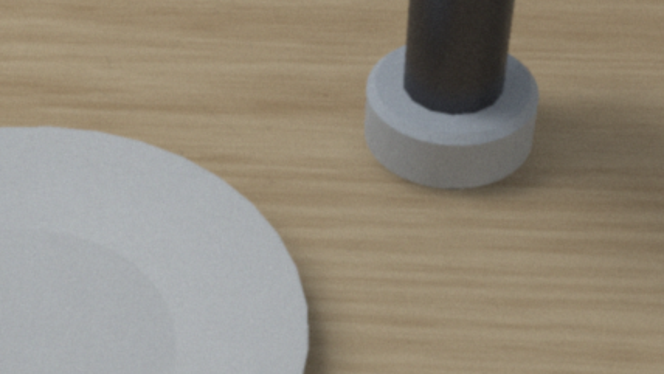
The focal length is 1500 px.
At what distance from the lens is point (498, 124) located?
709 millimetres

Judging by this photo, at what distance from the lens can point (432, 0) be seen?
67.7 cm

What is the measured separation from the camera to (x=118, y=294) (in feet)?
2.184

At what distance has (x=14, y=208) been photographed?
70.1cm

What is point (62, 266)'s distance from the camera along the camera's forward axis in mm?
678

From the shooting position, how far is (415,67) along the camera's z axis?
0.708 metres

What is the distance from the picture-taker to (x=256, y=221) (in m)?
0.681
